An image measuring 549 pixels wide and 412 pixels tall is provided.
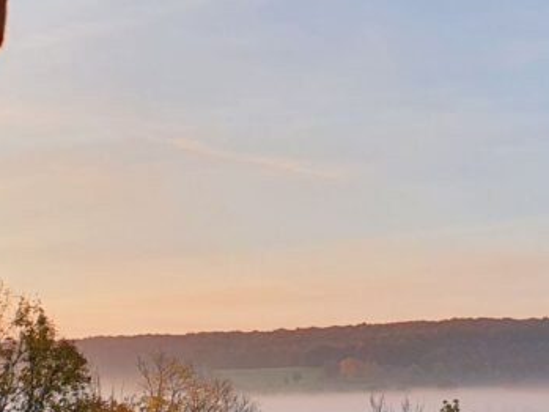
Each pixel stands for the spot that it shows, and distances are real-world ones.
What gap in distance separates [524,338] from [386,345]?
736cm

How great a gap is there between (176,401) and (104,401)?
1.70 metres

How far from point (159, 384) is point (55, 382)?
1.86m

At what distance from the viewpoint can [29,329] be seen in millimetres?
12586

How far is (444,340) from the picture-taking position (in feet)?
141

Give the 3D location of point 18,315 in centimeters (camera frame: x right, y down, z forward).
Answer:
(-302, 130, 1292)

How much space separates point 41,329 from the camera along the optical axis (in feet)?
41.4

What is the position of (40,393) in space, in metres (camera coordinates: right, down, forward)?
(-2.64, 2.13, 12.33)

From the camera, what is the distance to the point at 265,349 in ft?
125

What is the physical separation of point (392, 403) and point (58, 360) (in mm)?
7080

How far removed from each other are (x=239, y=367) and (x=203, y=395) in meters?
22.5

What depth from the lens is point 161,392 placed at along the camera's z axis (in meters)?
13.8

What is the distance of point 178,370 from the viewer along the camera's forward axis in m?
14.0

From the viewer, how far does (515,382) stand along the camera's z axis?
4514 cm

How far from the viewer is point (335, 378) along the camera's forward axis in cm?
4126

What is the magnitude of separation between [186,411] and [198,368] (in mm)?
899

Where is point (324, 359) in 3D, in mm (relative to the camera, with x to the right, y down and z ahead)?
(1920, 5844, 41008)

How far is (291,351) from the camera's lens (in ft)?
128
